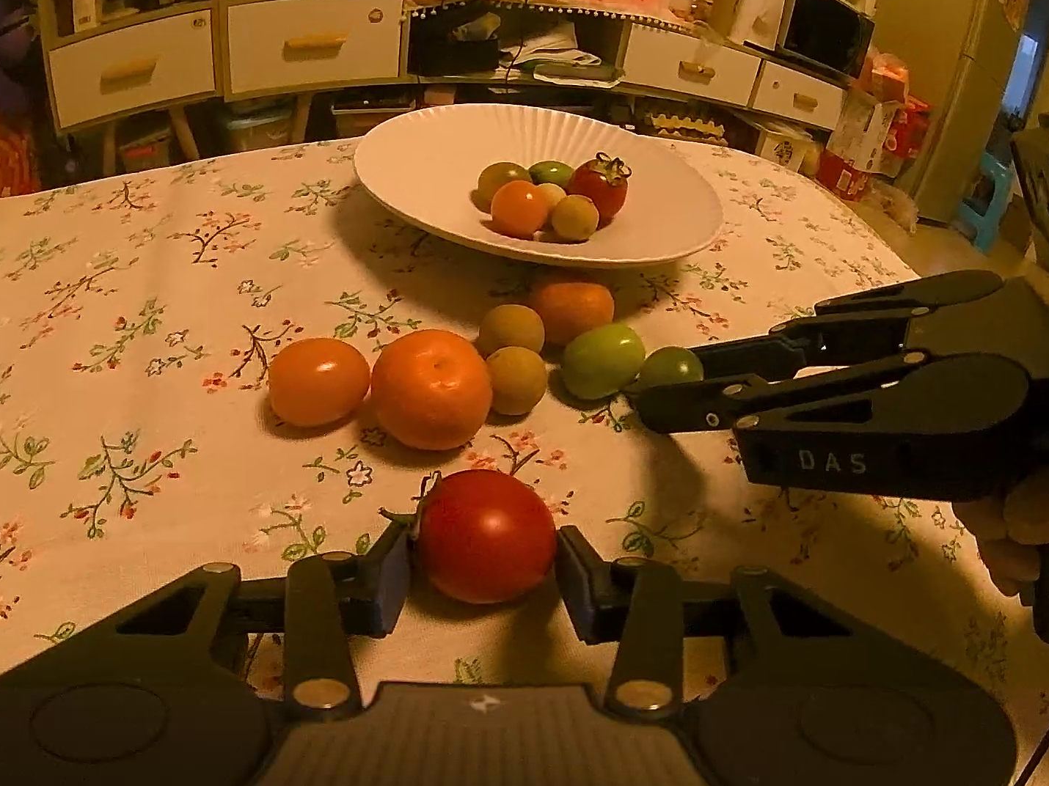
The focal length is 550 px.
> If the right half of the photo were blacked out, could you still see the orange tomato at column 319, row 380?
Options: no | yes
yes
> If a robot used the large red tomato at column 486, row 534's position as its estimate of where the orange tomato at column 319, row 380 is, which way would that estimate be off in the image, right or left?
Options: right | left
right
